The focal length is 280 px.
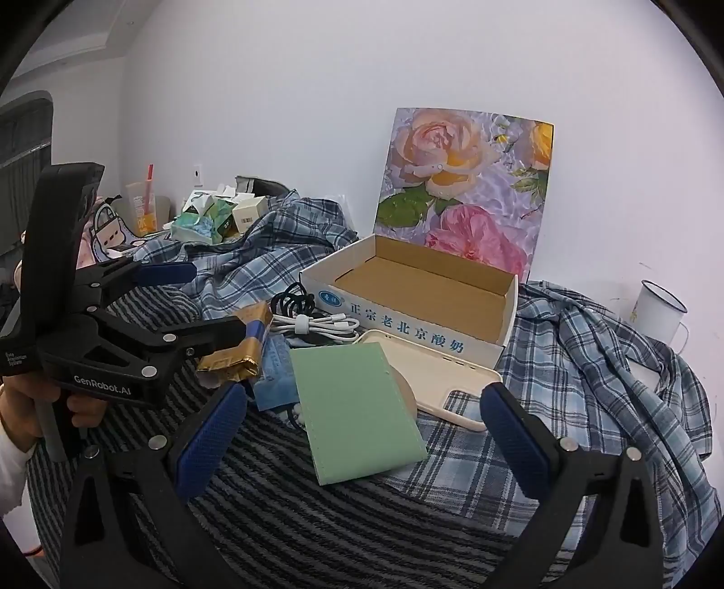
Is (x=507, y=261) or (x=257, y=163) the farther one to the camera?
(x=257, y=163)

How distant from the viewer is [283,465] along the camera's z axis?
0.14m

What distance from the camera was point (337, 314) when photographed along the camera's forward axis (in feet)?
1.03

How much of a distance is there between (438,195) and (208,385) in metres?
0.43

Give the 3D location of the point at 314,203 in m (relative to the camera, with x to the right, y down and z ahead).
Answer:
(-0.093, -0.199, 0.533)

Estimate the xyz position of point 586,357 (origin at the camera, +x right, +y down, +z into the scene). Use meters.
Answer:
(0.260, 0.064, 0.238)

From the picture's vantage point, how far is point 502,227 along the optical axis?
0.39 m

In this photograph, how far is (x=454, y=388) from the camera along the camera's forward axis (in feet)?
0.74

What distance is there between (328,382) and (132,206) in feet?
2.25

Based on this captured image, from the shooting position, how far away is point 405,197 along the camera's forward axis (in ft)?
1.55

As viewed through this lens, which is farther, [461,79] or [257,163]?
[257,163]

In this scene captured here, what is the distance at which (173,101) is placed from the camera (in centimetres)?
84.5

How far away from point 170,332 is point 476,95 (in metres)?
0.55

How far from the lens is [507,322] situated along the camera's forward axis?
0.27 meters

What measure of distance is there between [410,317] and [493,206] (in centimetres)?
26.9

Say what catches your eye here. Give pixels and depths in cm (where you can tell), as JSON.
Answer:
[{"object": "striped blanket", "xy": [316, 520], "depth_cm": 11.5}, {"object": "drink cup", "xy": [145, 209], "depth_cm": 51.2}, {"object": "cream phone case", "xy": [452, 385], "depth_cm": 22.9}, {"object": "bundled white cable", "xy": [321, 326]}, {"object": "tissue pack", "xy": [198, 222], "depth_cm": 44.0}, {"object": "gold-and-blue cigarette pack", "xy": [235, 362], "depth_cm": 18.2}]

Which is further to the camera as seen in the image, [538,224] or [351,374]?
[538,224]

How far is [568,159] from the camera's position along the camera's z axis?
1.062 ft
